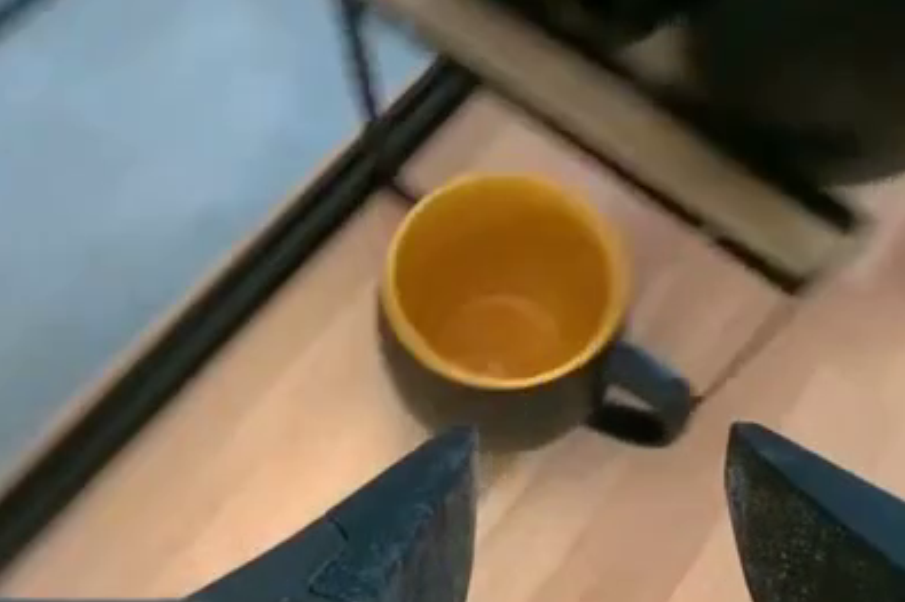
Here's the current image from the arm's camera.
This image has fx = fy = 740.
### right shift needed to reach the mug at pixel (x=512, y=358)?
Nope.

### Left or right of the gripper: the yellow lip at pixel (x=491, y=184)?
For the yellow lip at pixel (x=491, y=184), it's left.

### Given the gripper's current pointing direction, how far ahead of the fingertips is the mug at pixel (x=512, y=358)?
Around 21.7 centimeters to go.

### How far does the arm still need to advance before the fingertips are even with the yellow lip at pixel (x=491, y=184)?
Still 18.7 centimeters.

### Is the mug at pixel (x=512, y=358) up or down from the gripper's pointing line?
Move the gripper down.

